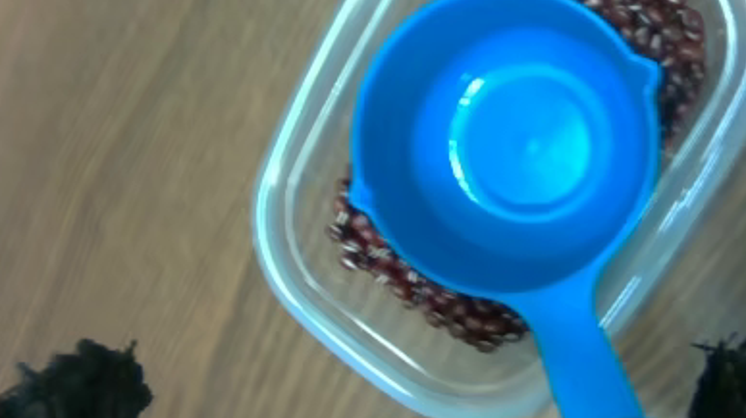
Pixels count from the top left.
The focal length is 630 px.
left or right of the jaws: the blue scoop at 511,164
Right.
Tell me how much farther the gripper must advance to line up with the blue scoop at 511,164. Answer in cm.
11.6 cm.
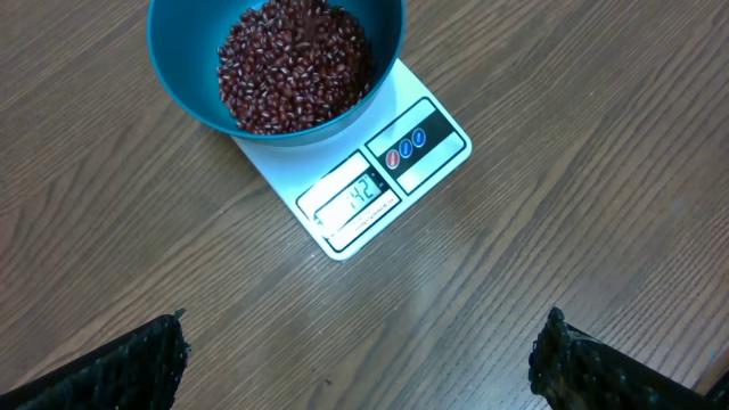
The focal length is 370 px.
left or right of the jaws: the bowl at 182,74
Left.
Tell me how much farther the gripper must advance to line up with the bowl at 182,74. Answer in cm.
19.7 cm.
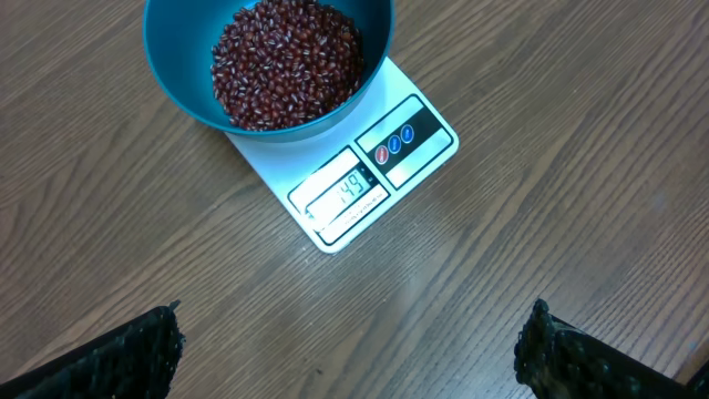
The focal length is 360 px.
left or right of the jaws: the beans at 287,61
Left.
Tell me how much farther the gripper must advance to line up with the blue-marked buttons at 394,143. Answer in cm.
22.5 cm.
